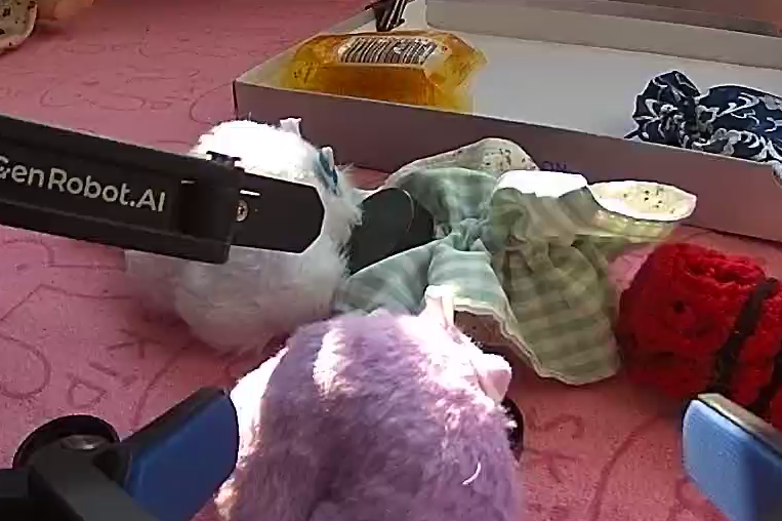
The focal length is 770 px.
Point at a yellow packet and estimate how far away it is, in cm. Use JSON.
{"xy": [388, 66], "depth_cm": 34.2}
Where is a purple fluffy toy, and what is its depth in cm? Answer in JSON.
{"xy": [375, 464], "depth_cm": 13.0}
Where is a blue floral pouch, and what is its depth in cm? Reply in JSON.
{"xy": [734, 123], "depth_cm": 30.9}
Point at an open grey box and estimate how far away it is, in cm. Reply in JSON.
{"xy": [560, 136], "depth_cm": 30.2}
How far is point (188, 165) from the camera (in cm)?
15.1
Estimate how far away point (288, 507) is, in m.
0.135
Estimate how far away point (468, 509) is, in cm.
12.9
